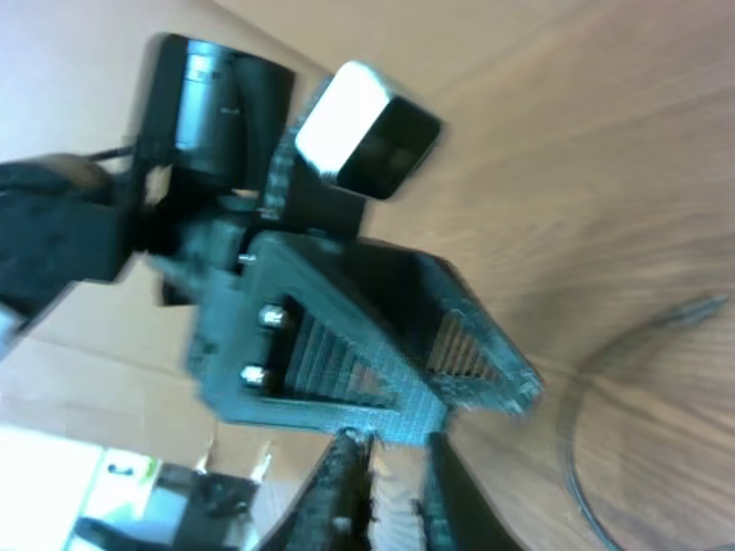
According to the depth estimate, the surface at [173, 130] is 23 cm from the camera.
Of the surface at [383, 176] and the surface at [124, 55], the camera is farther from the surface at [124, 55].
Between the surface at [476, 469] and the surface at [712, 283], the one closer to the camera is the surface at [712, 283].
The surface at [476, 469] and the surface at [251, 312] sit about 33 cm from each other.
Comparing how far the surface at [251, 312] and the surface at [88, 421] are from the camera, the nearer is the surface at [251, 312].
